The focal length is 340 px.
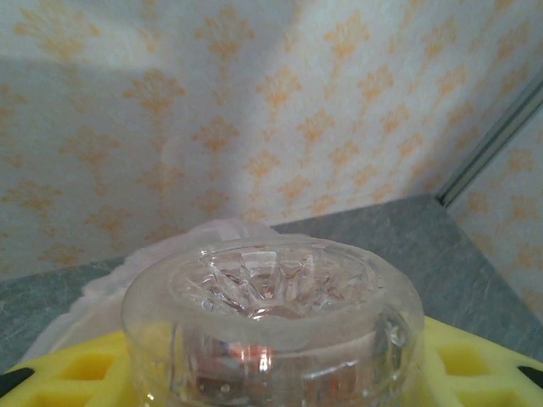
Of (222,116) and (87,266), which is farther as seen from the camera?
(87,266)

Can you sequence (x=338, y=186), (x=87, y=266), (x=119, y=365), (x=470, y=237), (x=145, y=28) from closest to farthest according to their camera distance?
(x=119, y=365)
(x=145, y=28)
(x=87, y=266)
(x=338, y=186)
(x=470, y=237)

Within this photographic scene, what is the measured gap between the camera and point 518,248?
671mm

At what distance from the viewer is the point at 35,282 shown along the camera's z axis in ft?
1.543

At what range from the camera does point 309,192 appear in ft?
1.921

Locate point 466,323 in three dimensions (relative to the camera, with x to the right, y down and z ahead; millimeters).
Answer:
(331, 204, 566)

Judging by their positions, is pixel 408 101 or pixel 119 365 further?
pixel 408 101

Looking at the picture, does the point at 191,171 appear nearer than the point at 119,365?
No

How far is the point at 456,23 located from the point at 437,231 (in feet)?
1.350

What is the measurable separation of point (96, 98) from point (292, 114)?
0.745ft

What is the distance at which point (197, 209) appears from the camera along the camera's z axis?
1.659ft

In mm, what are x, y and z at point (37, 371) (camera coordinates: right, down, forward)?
(-45, 32, 63)

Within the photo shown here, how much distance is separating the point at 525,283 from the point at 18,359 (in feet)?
2.837

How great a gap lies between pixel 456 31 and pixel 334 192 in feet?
0.989

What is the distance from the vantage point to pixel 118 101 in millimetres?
333

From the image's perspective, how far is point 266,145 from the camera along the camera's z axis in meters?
0.459

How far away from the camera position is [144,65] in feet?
1.035

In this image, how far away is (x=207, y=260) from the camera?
10.8 centimetres

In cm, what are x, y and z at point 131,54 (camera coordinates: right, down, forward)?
(-12.8, -13.7, 30.3)

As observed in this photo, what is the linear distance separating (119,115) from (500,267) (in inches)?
30.59

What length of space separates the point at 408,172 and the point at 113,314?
0.612m

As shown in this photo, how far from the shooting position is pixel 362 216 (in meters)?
0.680

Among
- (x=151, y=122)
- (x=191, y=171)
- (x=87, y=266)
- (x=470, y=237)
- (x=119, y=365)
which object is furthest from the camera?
(x=470, y=237)
